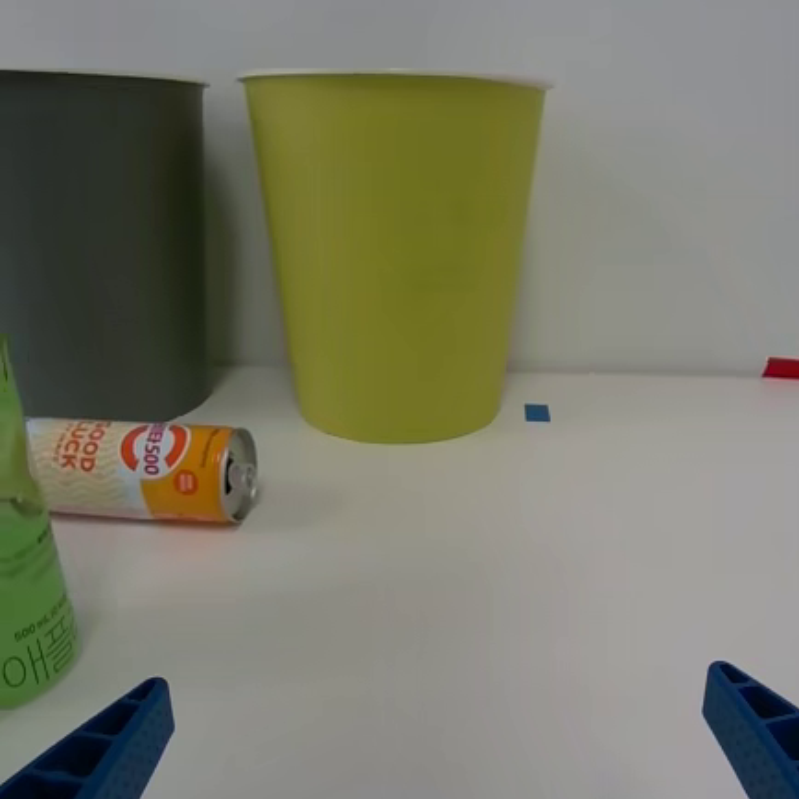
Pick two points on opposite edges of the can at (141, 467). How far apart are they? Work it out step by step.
Actual size ≈ 5.1 cm
Edge pixels: (139, 517), (143, 423)
Apparent size = √((143 − 139)² + (517 − 423)²) = 94 px
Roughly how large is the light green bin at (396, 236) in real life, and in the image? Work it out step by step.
Actual size ≈ 22.6 cm
Edge pixels: (394, 72), (394, 440)
Apparent size = 440 − 72 = 368 px
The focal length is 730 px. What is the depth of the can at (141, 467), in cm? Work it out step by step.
Depth = focal length × actual size ÷ apparent size = 730 × 5.1 ÷ 94 = 39.6 cm
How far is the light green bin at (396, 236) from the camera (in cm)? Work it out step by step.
Depth = focal length × actual size ÷ apparent size = 730 × 22.6 ÷ 368 = 44.8 cm
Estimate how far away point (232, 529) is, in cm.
39.9
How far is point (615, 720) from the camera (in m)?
0.275
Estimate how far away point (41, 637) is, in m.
0.273
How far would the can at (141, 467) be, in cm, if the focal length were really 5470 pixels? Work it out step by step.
Depth = focal length × actual size ÷ apparent size = 5470 × 5.1 ÷ 94 = 296.8 cm
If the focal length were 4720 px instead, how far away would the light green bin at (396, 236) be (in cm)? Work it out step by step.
Depth = focal length × actual size ÷ apparent size = 4720 × 22.6 ÷ 368 = 289.9 cm
